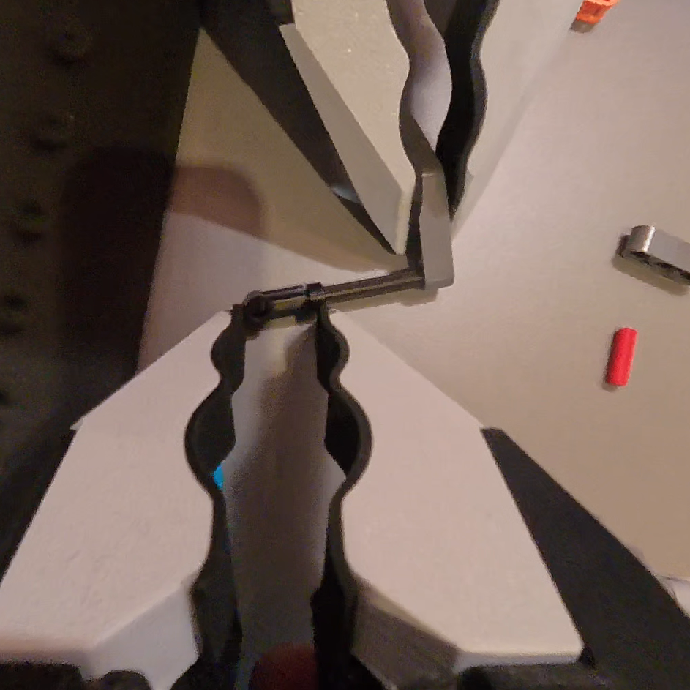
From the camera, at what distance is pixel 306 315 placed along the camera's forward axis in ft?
0.520

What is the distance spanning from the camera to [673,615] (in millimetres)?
70

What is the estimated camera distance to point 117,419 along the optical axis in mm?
91

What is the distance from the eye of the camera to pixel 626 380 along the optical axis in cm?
16.9

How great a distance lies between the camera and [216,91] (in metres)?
0.163

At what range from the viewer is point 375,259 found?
16.5cm

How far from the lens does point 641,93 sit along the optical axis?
0.188 m

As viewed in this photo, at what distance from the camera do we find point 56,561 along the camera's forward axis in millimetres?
67

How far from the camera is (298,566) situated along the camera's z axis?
149 mm

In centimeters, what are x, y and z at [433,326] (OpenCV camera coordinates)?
(2.3, -0.4, 16.5)
